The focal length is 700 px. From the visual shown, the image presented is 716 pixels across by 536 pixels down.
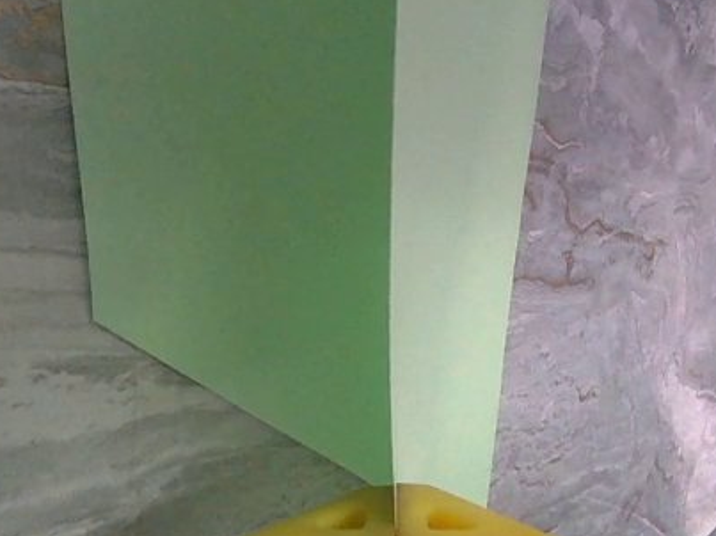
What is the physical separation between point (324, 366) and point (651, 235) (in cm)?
16.3

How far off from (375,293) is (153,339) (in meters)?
0.033

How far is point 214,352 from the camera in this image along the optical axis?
0.090m

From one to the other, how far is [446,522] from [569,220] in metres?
0.115

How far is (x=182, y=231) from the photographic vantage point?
0.281ft

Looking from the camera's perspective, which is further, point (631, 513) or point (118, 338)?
point (631, 513)

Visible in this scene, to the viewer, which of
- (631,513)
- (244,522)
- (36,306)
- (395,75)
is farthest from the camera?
(631,513)

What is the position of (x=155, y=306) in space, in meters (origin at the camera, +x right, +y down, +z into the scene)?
(-0.027, 0.005, 0.093)

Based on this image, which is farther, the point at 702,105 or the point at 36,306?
the point at 702,105

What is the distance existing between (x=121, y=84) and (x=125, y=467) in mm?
58

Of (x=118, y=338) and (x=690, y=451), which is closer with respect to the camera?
(x=118, y=338)

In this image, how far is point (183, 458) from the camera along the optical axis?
4.51 inches

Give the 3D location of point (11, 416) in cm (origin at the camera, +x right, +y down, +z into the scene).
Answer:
(-4.6, 2.0, 9.3)

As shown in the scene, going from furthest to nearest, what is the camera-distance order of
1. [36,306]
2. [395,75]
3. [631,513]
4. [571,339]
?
[631,513]
[571,339]
[36,306]
[395,75]

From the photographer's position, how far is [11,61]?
0.266 ft

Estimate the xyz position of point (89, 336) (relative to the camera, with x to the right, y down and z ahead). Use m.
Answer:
(-0.037, 0.009, 0.098)

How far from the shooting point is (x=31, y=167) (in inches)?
3.39

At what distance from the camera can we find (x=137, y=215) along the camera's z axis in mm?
88

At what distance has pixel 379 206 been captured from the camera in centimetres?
7.6

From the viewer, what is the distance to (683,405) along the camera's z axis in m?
0.285

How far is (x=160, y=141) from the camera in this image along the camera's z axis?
8.3 centimetres

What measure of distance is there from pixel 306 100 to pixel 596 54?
11.7 centimetres

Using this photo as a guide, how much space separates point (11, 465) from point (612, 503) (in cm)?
22.4
